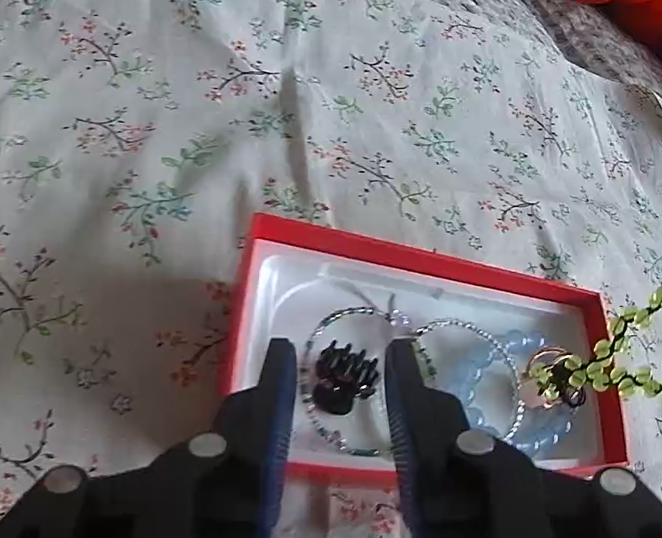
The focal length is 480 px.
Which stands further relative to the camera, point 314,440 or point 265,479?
point 314,440

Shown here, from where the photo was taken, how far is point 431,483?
0.073 metres

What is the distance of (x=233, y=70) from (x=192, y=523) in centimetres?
31.0

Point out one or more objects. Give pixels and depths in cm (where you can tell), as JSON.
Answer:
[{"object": "green beaded bracelet", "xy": [653, 345]}, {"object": "floral bedsheet", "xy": [49, 136], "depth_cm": 23.9}, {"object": "red box", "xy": [613, 427], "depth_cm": 18.8}]

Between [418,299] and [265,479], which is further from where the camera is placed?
[418,299]

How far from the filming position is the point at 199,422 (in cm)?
19.1

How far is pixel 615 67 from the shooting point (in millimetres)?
507

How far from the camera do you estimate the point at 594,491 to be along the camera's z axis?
0.064 meters

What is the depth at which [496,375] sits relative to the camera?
196mm

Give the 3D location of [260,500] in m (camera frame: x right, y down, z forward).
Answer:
(-0.012, 0.038, 0.071)

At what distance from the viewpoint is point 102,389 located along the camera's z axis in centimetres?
18.1

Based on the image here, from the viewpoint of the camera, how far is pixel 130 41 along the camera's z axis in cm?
29.7

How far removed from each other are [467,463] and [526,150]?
0.367 metres

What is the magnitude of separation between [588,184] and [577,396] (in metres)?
0.270

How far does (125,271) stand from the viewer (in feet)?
0.680

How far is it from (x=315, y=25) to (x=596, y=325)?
289 mm

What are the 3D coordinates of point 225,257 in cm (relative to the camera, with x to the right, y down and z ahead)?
(-5.2, -0.5, 23.1)

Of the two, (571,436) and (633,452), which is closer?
(571,436)
